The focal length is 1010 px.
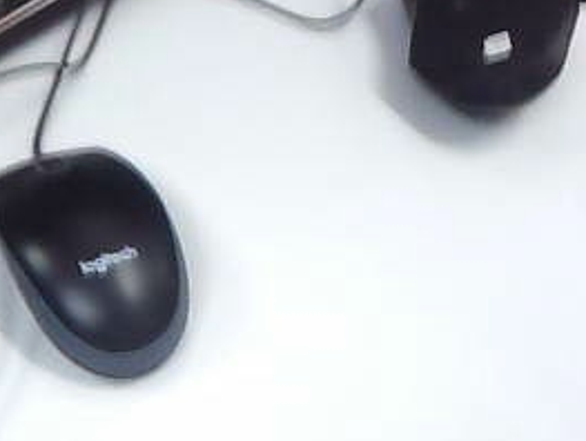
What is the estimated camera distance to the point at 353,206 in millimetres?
411

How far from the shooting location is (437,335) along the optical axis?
1.217 feet

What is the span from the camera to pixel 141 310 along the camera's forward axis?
1.100ft

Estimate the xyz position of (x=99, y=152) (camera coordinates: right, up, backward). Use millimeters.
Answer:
(-75, 26, -387)

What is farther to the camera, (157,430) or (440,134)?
(440,134)

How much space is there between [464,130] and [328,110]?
5.9 centimetres

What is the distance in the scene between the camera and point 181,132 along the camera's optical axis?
43.2 centimetres

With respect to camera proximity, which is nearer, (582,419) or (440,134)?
(582,419)

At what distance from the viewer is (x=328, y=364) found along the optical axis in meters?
0.358

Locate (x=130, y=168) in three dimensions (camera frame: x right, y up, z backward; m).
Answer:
(-0.061, 0.020, -0.378)

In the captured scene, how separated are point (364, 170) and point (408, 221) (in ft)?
0.105

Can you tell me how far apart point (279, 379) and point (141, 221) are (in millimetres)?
74

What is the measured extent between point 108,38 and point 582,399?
263 millimetres

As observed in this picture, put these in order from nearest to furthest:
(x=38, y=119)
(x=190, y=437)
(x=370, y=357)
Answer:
(x=190, y=437) → (x=370, y=357) → (x=38, y=119)

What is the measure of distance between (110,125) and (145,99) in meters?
0.023

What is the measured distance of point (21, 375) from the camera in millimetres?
342

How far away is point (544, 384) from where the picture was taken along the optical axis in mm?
361

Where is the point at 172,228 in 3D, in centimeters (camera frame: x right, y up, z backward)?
(-4.4, -0.3, -36.6)

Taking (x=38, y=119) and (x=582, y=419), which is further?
(x=38, y=119)

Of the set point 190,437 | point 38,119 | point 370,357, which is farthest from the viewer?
point 38,119

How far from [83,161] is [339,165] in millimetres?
110

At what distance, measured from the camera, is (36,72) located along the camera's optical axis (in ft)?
1.474

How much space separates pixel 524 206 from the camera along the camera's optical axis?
42.0cm
